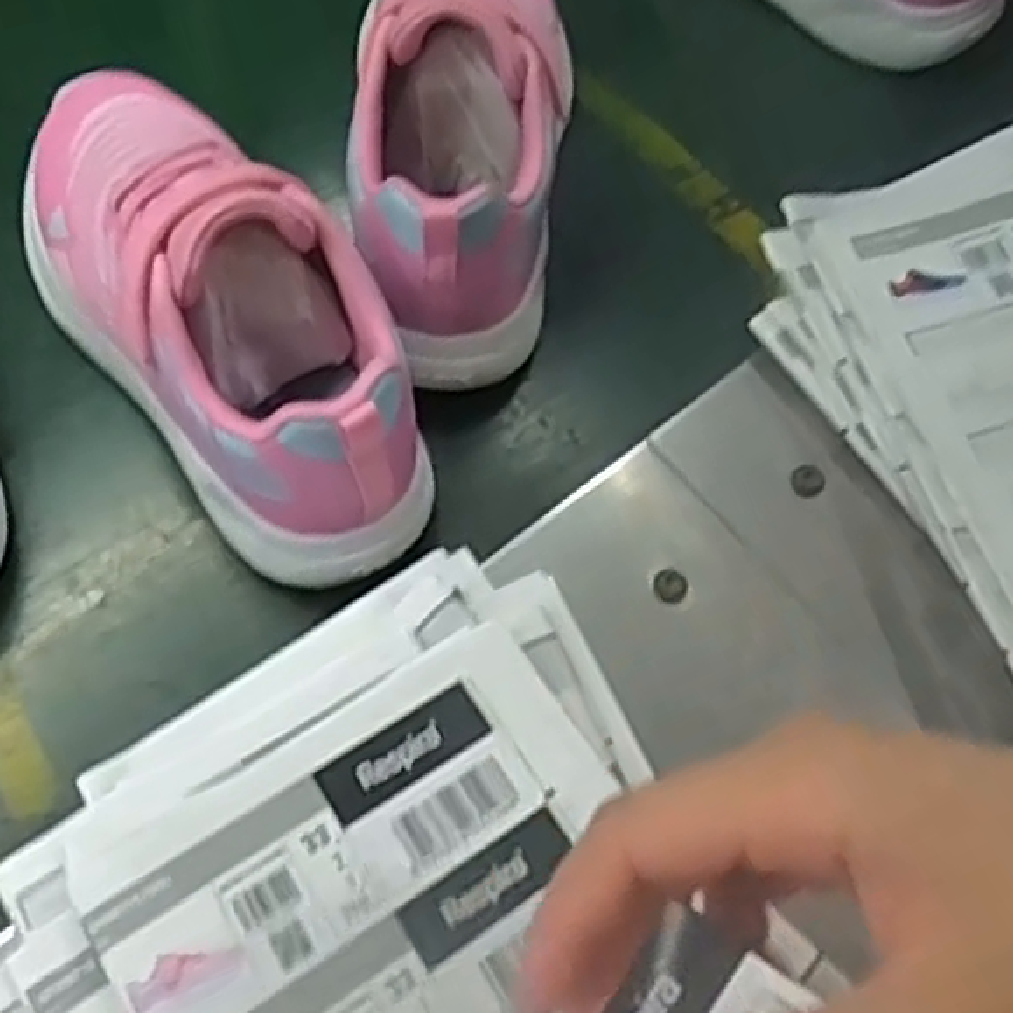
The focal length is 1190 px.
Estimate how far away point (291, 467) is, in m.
0.385
